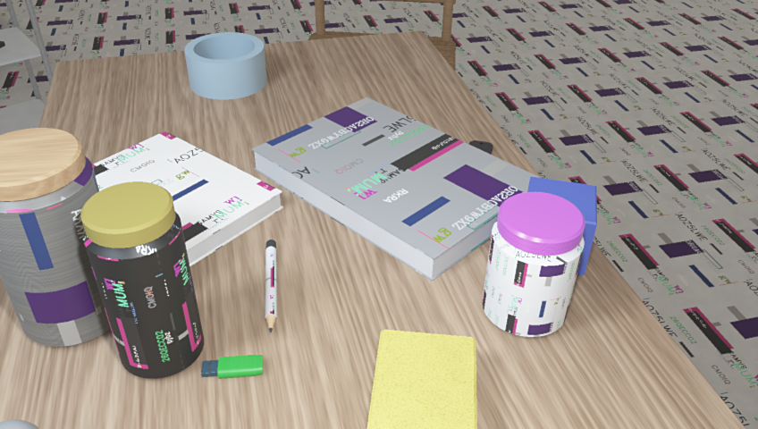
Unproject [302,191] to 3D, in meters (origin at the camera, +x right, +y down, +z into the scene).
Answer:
(-0.075, -0.022, 0.675)

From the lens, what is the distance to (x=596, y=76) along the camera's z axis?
2.933 metres

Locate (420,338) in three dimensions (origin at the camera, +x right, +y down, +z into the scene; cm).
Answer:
(3.0, 8.8, 48.7)

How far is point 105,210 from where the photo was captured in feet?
1.406

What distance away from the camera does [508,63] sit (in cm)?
303.1

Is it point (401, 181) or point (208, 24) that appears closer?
point (401, 181)

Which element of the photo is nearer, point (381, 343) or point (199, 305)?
point (381, 343)

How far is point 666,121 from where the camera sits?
262.0 cm

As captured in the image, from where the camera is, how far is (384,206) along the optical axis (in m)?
0.628

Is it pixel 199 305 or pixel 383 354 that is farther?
pixel 199 305

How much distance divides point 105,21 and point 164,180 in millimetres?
3051

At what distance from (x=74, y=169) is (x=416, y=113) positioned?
0.457 meters

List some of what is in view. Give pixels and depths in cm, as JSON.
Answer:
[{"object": "pen", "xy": [271, 283], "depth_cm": 56.5}, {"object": "jar", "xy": [144, 277], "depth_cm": 43.4}]

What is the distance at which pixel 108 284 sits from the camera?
437mm

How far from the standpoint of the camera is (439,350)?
0.478 meters

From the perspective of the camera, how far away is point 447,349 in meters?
0.479

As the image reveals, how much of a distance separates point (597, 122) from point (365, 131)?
6.763 ft

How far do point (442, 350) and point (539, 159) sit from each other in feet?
6.537
